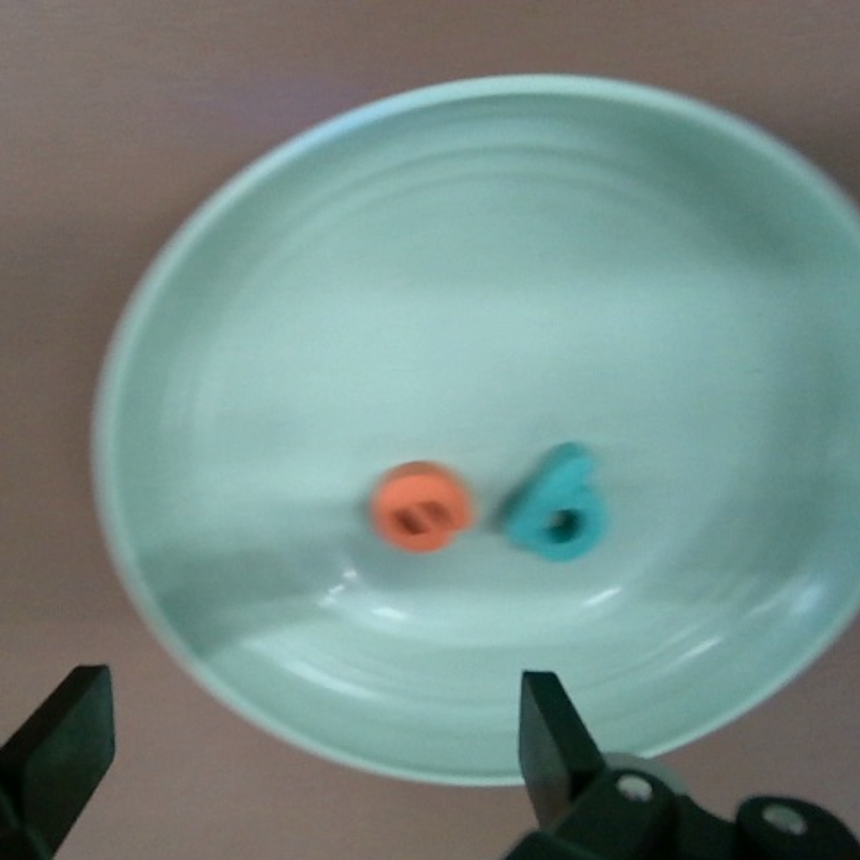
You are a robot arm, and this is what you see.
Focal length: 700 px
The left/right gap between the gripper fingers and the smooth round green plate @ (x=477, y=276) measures 3.7 centimetres to the right.
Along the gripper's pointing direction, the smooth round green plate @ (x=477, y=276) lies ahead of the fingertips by 1.3 centimetres.
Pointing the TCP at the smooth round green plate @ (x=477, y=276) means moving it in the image up.
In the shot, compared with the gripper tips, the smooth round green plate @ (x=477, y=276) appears higher.
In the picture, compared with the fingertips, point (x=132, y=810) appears lower.
